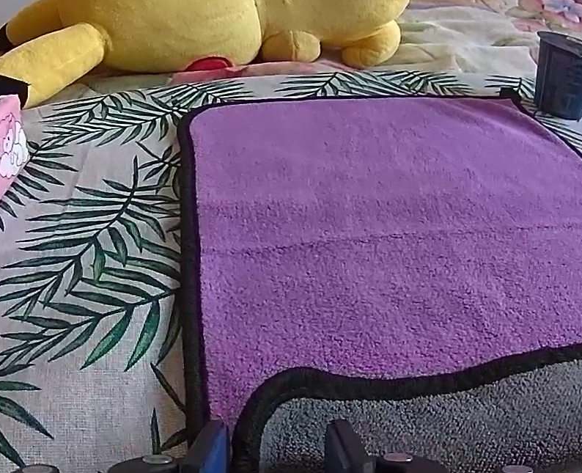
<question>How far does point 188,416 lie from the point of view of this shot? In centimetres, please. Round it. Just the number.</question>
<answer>18</answer>
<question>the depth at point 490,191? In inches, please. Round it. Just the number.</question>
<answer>12</answer>
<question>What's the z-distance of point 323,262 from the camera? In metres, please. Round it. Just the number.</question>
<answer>0.25</answer>
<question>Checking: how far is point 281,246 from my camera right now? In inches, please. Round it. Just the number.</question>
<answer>10</answer>
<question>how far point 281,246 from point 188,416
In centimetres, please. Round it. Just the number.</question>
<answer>10</answer>
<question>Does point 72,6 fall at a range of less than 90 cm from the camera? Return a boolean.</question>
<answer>True</answer>
